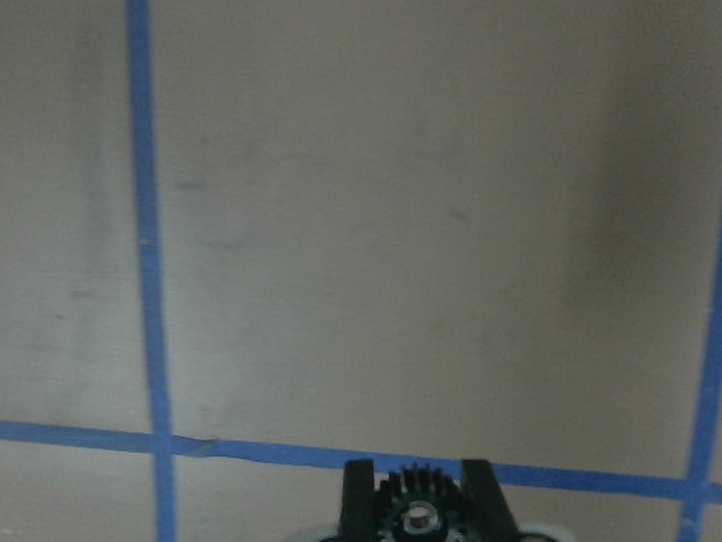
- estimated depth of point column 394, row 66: 24.4 cm
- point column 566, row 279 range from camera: 25.5 cm
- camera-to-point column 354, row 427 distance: 27.9 cm
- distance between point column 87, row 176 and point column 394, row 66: 13.8 cm
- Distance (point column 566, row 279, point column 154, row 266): 17.6 cm
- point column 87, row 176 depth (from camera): 26.7 cm
